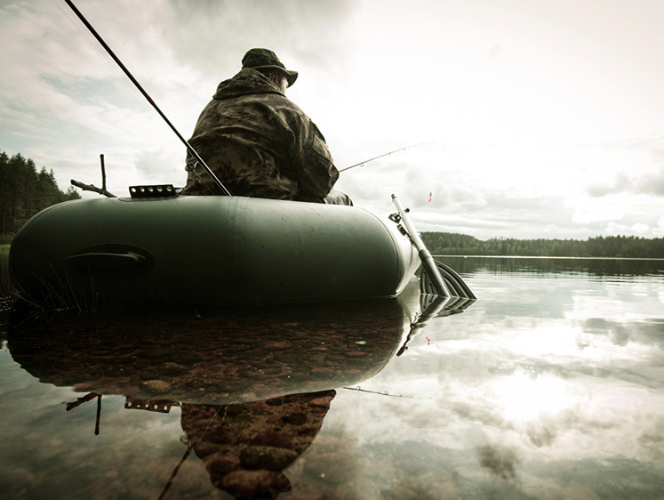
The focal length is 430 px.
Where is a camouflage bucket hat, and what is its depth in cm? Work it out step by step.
Position in the image: (268, 63)
Endpoints: (245, 53), (297, 76)
Span in the image = √((297 − 245)² + (76 − 53)²) = 57 px
Real span ≈ 25.0 cm
Distance from the camera = focal length × real span / span in the image = 430 × 25.0 / 57 = 188.6 cm
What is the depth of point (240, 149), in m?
1.605
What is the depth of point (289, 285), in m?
1.465
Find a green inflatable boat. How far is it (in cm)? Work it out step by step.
Position in the image: (209, 254)
Endpoints: (10, 254), (415, 254)
Span in the image = 415 − 10 = 405 px
Real span ≈ 134.7 cm
Distance from the camera = focal length × real span / span in the image = 430 × 134.7 / 405 = 143.0 cm
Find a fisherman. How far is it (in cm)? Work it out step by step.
Position in the image: (261, 140)
Endpoints: (219, 84), (315, 202)
Span in the image = √((315 − 219)² + (202 − 84)²) = 152 px
Real span ≈ 59.0 cm
Distance from the camera = focal length × real span / span in the image = 430 × 59.0 / 152 = 166.9 cm
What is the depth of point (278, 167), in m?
1.712
